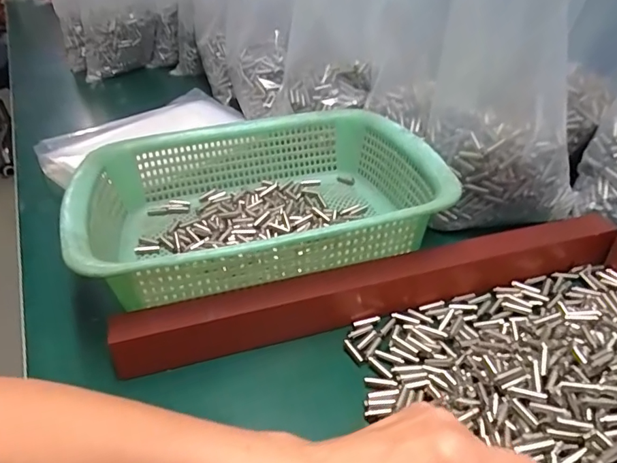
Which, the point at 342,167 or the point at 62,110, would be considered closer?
the point at 342,167

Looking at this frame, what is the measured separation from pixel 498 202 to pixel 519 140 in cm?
5.5

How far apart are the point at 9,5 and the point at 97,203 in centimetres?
182.2

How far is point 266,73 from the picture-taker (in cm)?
64.0

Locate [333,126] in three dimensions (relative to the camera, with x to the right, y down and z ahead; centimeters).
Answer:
(2.7, -11.3, 50.4)

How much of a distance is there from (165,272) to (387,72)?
12.73 inches

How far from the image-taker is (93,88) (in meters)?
0.838

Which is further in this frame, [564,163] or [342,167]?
[342,167]

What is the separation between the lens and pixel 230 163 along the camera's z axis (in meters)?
0.490

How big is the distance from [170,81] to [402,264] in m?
0.700

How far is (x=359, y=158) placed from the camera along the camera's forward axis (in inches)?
19.85

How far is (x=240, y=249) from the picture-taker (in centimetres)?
30.8

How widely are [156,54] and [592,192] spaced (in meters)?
0.771

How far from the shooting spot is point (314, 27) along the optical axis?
0.507 meters

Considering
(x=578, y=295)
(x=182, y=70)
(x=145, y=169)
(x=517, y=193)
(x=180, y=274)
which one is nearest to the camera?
(x=180, y=274)

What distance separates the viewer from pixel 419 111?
0.476 metres

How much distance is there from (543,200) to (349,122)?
0.204 m

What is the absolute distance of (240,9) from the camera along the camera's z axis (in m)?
0.673

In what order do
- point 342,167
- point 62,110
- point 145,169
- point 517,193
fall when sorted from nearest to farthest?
point 517,193
point 145,169
point 342,167
point 62,110

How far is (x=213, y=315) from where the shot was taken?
0.314 meters

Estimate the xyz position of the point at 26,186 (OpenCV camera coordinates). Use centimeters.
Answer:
(-32.4, -5.1, 54.0)

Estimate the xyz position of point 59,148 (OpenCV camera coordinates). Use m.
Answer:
(-0.294, -0.099, 0.554)

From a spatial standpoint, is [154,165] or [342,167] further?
[342,167]
